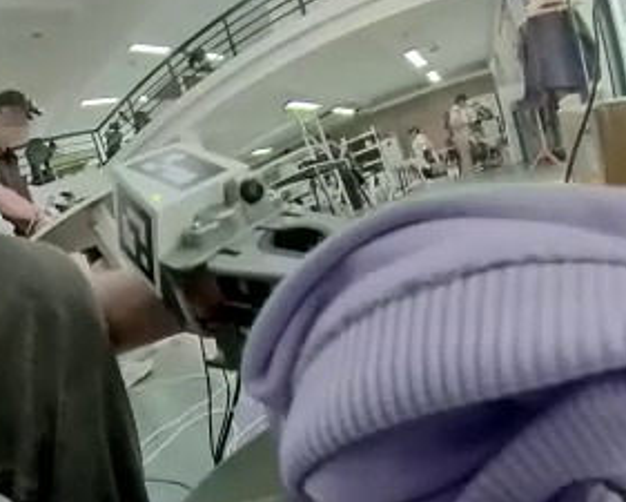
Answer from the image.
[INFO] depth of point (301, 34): 4.3 meters
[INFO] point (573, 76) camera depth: 1.9 meters
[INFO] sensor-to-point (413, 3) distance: 3.6 meters
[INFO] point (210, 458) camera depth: 0.9 meters
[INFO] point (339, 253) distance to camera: 0.1 meters
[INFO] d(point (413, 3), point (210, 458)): 4.6 meters
